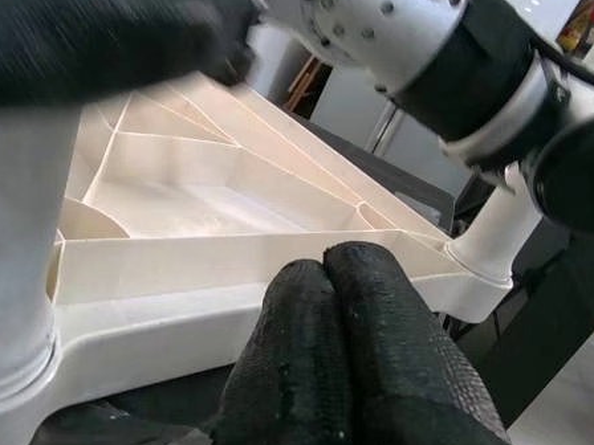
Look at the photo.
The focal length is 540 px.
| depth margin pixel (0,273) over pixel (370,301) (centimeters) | 6.5 |
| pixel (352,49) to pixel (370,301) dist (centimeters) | 17.7 |
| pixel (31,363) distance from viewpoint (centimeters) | 15.9 |
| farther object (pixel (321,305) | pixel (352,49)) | pixel (352,49) |
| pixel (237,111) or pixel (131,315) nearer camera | pixel (131,315) |
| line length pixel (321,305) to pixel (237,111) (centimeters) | 41.8 |
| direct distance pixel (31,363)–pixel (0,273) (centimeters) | 3.5 |
